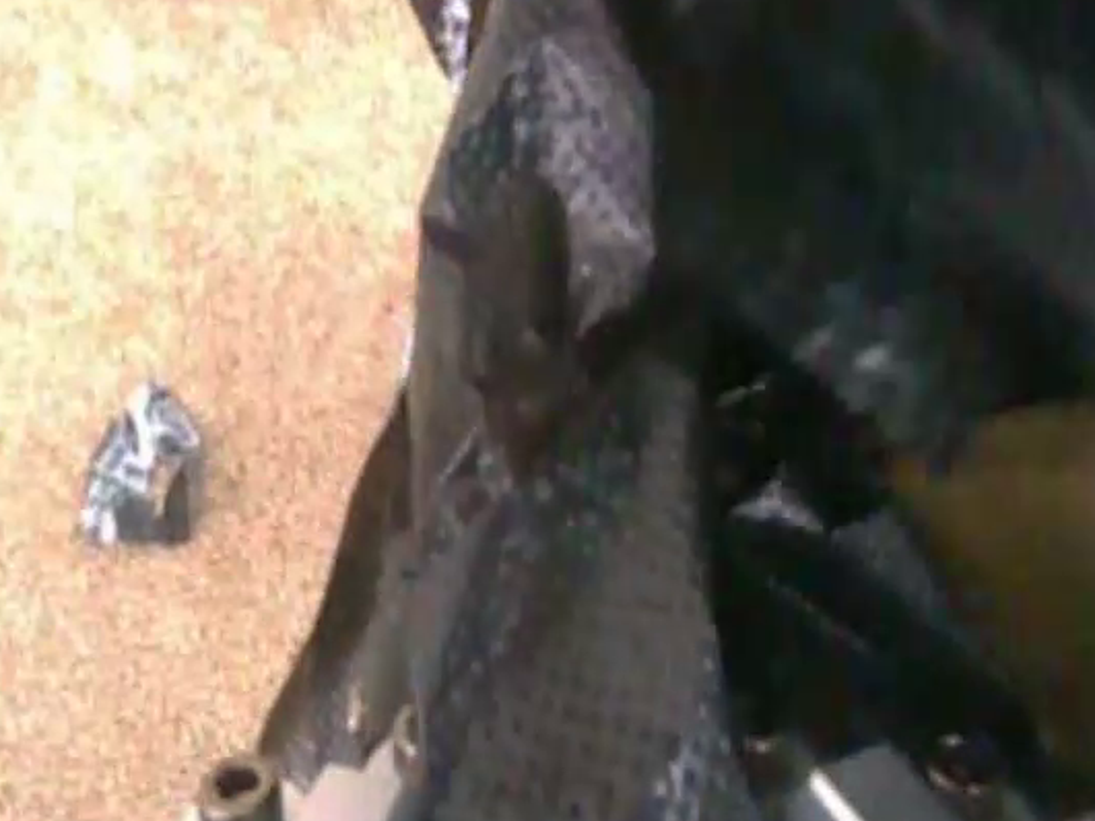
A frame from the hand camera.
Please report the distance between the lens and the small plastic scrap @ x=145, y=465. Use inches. The small plastic scrap @ x=145, y=465 appears at a camera distance of 13.2in.
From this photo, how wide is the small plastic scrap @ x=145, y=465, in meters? The small plastic scrap @ x=145, y=465 is roughly 0.035m across.
